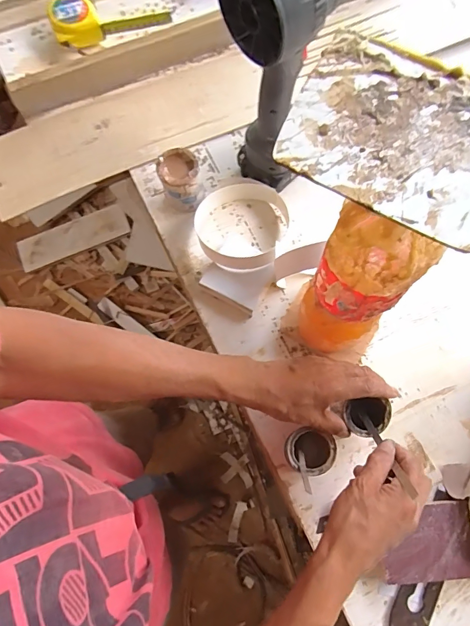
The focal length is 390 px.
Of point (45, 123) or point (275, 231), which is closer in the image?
point (275, 231)

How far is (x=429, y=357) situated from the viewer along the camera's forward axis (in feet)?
1.569

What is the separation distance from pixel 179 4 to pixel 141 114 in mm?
194

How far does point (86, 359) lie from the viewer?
12.58 inches

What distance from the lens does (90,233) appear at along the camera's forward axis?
4.744 feet

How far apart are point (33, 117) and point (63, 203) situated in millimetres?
840

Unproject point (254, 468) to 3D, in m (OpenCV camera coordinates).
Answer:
(0.064, 0.487, 1.148)

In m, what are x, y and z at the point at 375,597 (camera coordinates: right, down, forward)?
(0.159, 0.323, 0.386)

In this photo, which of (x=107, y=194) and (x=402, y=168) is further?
(x=107, y=194)

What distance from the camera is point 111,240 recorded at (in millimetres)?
1439

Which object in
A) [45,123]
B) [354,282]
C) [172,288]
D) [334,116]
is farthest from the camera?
[172,288]

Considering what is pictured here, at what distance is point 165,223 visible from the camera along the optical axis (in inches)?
22.28

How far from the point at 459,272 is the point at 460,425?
20.4 cm

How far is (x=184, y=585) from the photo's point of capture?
108.3 centimetres

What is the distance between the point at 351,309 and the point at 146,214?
116.0 cm

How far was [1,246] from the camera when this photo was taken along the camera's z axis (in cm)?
151.6

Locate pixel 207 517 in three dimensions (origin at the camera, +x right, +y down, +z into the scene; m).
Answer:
(-0.080, 0.624, 1.122)

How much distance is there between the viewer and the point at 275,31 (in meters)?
0.376

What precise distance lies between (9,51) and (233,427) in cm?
97.3

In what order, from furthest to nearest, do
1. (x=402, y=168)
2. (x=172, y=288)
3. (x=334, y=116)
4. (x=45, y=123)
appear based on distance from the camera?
(x=172, y=288), (x=45, y=123), (x=334, y=116), (x=402, y=168)

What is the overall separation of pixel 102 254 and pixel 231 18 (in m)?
1.154

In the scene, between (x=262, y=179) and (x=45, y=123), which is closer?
(x=262, y=179)

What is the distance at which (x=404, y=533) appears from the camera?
0.963 feet
